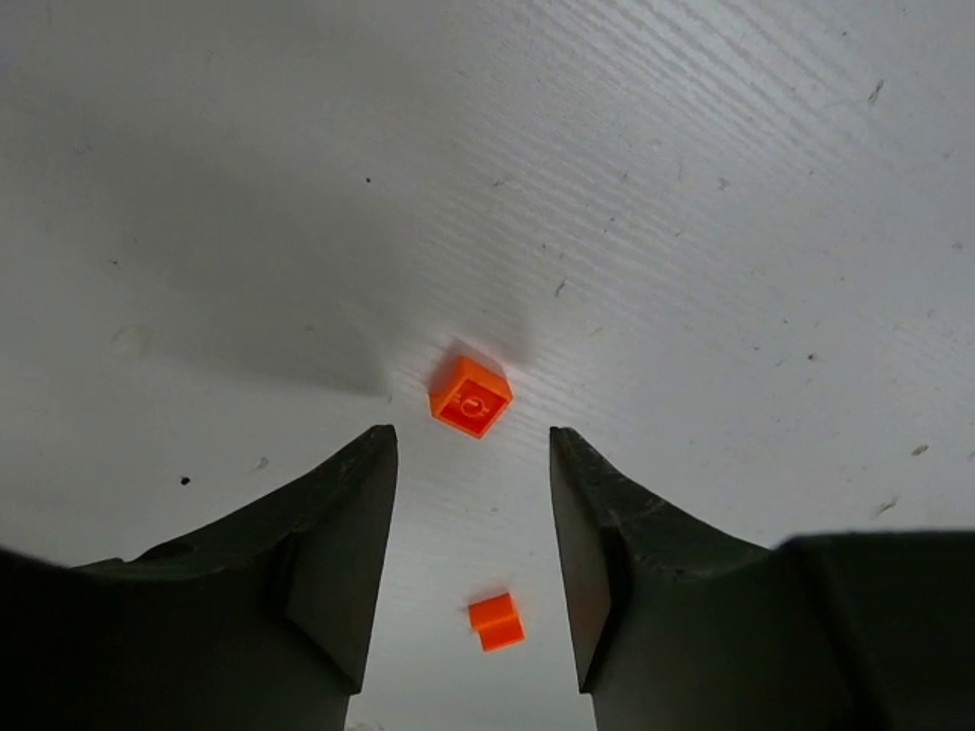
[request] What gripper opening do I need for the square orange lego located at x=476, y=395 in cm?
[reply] 1.7
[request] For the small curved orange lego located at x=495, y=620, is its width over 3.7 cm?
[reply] No.
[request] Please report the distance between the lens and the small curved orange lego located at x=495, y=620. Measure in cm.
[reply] 20.8
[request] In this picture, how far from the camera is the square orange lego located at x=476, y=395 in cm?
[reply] 15.6
